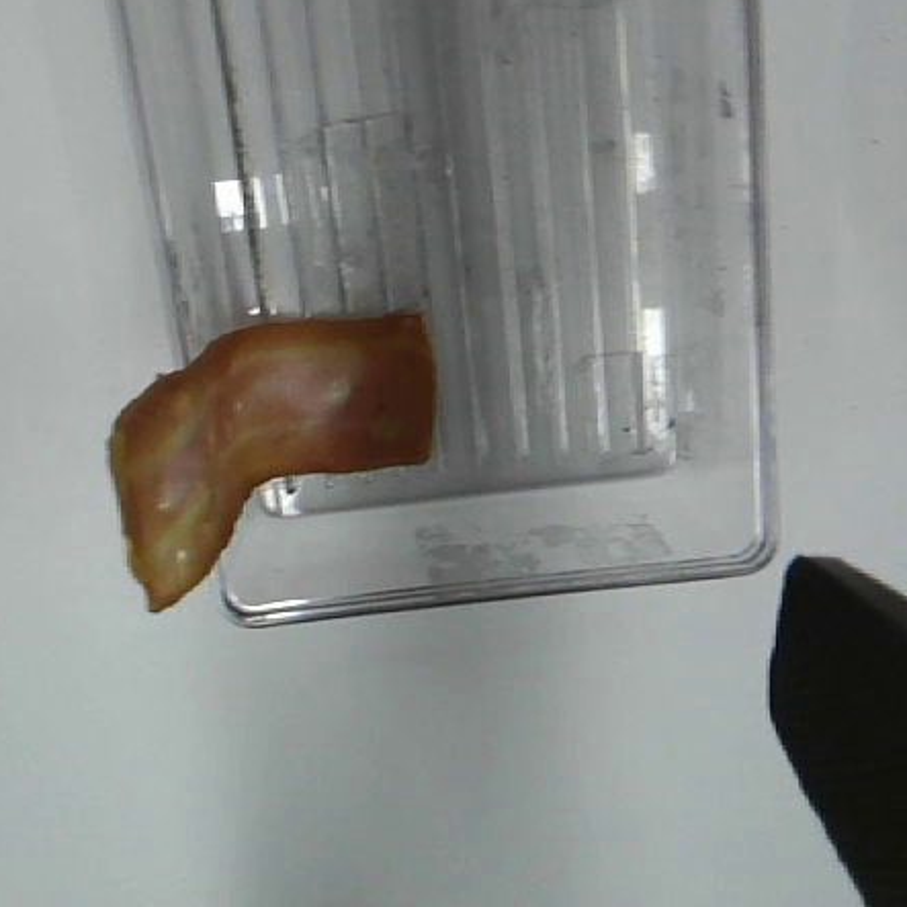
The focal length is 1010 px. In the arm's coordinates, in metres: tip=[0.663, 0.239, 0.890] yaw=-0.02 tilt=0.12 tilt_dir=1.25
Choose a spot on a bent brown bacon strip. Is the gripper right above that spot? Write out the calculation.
Bent brown bacon strip: at (297, 396)
Where the gripper would land: (349, 345)
Offset right in the image ≈ -0.014 m
Offset up in the image ≈ -0.014 m
Image right, in the arm's axes = (cos(yaw), sin(yaw)) = (cos(-0.02), sin(-0.02)) = (1.000, -0.020)
Image up, in the arm's axes = (-sin(yaw), cos(yaw)) = (0.020, 1.000)
Move = offset right × image right + offset up × image up = -0.014 × (1.000, -0.020) + (-0.014) × (0.020, 1.000) = (-0.014, -0.014) m
Goal = tip + move = (0.663, 0.239) + (-0.014, -0.014) = (0.649, 0.225) m
Length of the move = √((-0.014)² + (-0.014)²) = 0.01980 m
Lined up (within 0.02 m)? 0.01980 < 0.02, so yes
